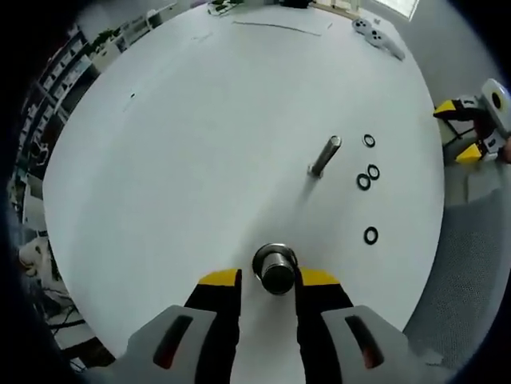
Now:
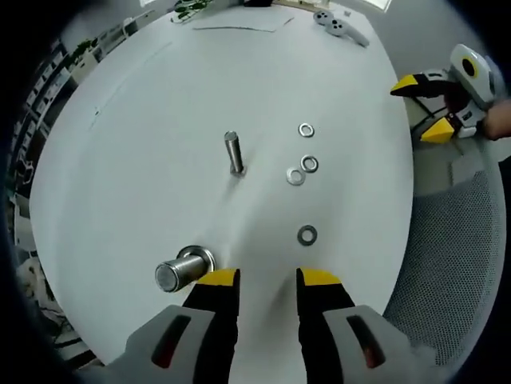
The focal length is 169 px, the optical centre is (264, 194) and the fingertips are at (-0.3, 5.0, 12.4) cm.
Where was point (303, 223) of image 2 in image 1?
[369, 224]
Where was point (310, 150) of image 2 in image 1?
[373, 159]
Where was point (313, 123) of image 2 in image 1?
[372, 134]
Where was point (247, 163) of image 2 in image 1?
[322, 167]
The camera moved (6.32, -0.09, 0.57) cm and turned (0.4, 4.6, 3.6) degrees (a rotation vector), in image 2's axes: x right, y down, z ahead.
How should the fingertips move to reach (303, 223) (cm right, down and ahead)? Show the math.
In image 1: (369, 224)
Lens distortion: too large to triangulate
Depth by eye ≈ 15.7 cm
Right of the camera ≈ 3.8 cm
Down from the camera ≈ 2.7 cm
Offset = (right, down, depth) - fingertips = (3.8, 2.7, 15.7) - (-0.3, 5.0, 12.4) = (4.1, -2.3, 3.3) cm
Between the fingers? no
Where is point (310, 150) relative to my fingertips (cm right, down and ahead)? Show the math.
In image 1: (373, 159)
Lens distortion: too large to triangulate
Depth by eye ≈ 17.5 cm
Right of the camera ≈ 5.1 cm
Down from the camera ≈ -4.8 cm
Offset = (right, down, depth) - fingertips = (5.1, -4.8, 17.5) - (-0.3, 5.0, 12.4) = (5.4, -9.8, 5.1) cm
Between the fingers? no
